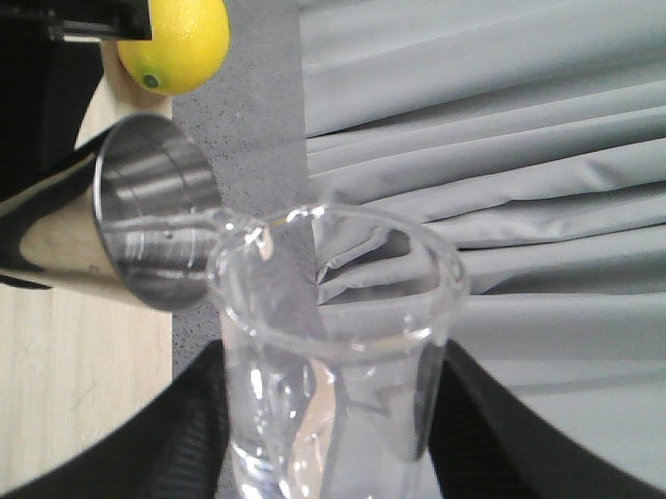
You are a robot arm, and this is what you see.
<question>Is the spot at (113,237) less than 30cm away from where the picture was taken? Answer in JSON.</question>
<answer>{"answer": true}</answer>
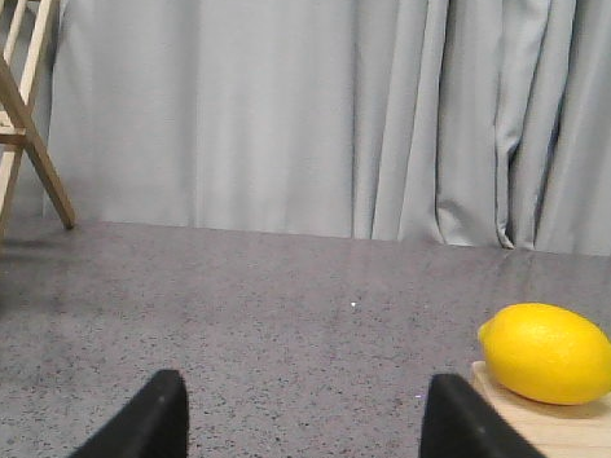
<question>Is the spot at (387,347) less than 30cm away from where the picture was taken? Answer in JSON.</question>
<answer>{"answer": false}</answer>
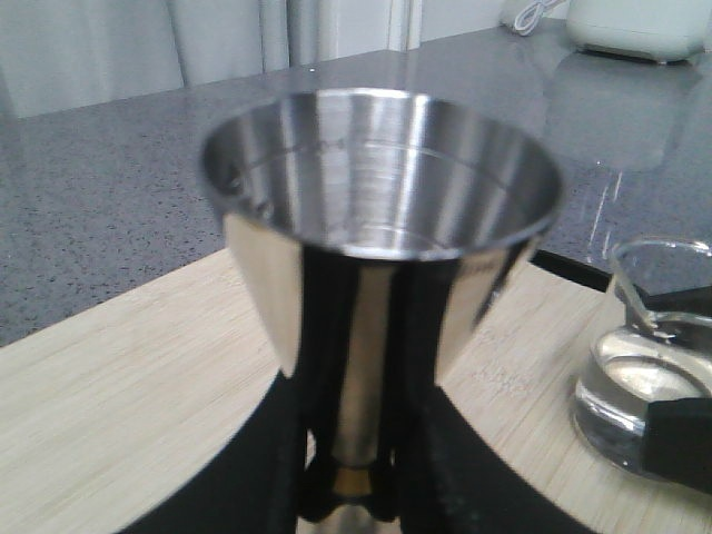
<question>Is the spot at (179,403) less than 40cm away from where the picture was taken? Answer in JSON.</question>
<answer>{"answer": true}</answer>
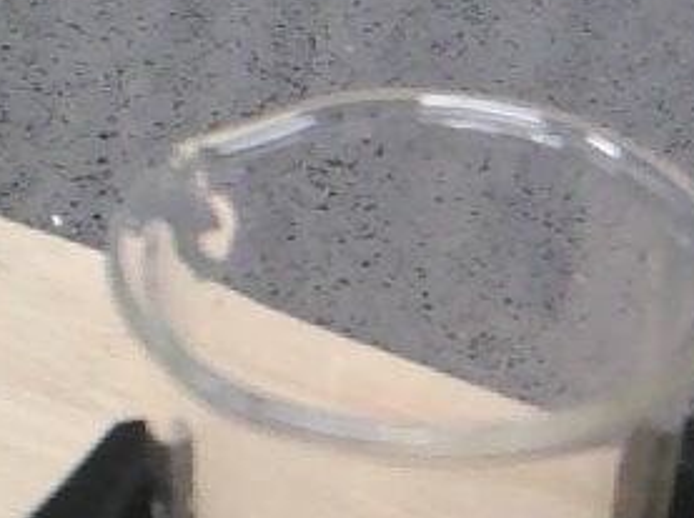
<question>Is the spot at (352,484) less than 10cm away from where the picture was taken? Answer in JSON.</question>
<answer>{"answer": true}</answer>
